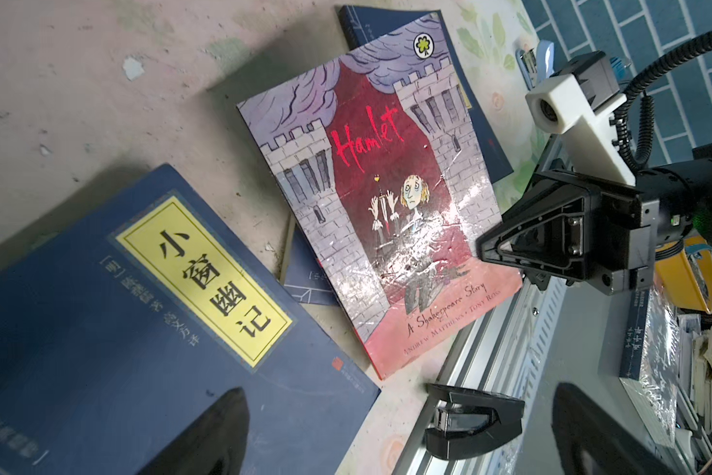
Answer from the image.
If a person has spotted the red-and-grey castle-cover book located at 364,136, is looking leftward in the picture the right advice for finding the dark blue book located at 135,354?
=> Yes
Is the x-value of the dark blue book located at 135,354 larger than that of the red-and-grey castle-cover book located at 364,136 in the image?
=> No
